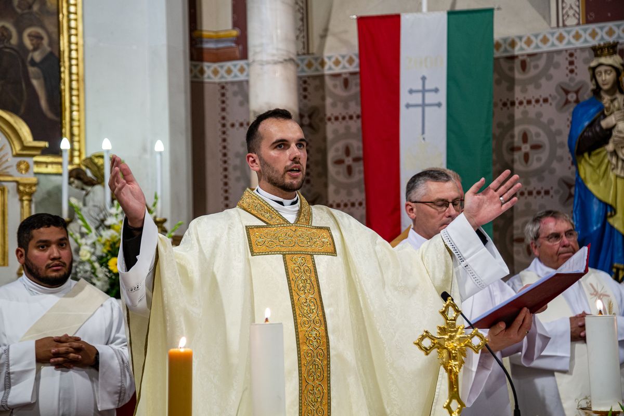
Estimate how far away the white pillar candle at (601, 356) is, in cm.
269.9
